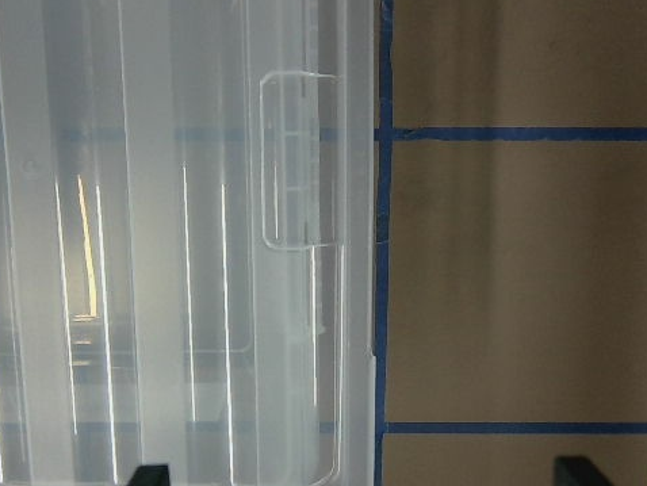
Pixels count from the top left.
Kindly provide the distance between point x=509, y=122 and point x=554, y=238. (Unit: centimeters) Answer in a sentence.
Point x=509, y=122 and point x=554, y=238 sit about 9.9cm from each other.
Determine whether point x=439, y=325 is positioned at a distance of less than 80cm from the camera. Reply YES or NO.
YES
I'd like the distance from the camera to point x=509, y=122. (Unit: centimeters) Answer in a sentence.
Point x=509, y=122 sits 48.1cm from the camera.
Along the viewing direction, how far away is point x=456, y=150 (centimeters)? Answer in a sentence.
Point x=456, y=150 sits 48.4cm from the camera.
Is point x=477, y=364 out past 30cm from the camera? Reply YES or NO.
YES
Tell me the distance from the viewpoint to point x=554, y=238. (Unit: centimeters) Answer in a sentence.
The camera is separated from point x=554, y=238 by 49.5cm.
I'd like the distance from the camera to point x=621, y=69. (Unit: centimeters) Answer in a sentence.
From the lens, point x=621, y=69 is about 47.5cm away.
